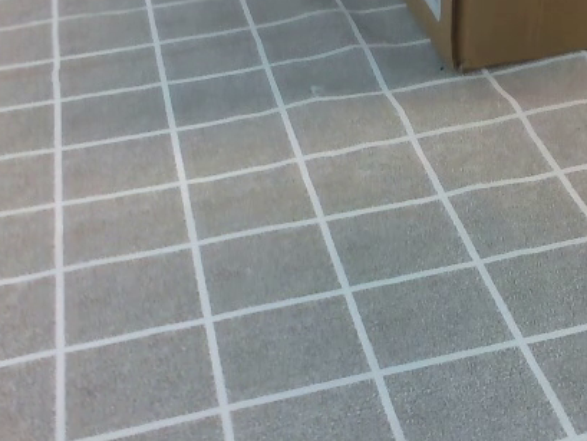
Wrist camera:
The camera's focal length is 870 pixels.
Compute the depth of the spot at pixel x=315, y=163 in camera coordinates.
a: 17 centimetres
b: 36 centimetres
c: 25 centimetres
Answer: b
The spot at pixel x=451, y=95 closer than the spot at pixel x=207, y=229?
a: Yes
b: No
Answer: b
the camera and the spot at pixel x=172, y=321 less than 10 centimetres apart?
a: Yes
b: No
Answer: b
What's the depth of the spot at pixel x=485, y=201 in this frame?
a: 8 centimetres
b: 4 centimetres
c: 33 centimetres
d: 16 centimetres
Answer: c
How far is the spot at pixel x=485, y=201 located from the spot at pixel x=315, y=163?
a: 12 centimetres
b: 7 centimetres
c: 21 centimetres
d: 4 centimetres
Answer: b
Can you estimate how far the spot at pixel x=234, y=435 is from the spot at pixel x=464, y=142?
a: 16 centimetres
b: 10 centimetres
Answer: a
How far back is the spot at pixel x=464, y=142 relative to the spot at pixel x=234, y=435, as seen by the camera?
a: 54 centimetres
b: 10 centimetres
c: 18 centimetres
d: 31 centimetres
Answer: b
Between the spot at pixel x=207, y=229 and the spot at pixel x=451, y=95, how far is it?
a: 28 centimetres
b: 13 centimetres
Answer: b
